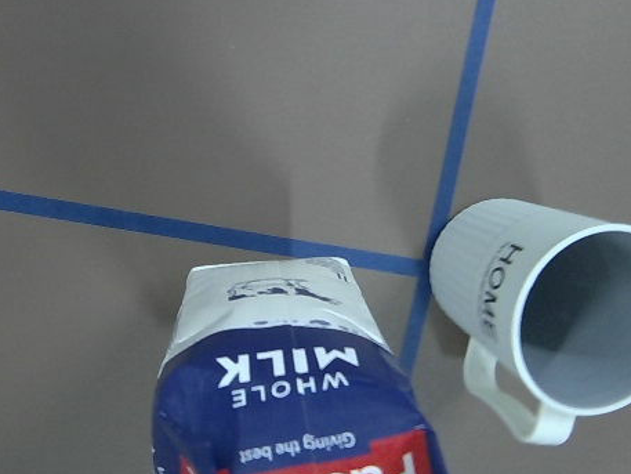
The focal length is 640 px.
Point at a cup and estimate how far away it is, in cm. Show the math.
Location: (583, 336)
Endpoints: (532, 203), (604, 412)
Size in the image = √((604 - 532)² + (412 - 203)²) = 221 px
Actual size ≈ 9.6 cm
Depth = focal length · actual size / size in the image = 640 · 9.6 / 221 = 27.8 cm
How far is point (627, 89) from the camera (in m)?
0.347
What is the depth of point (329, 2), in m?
0.322
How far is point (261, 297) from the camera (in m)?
0.207
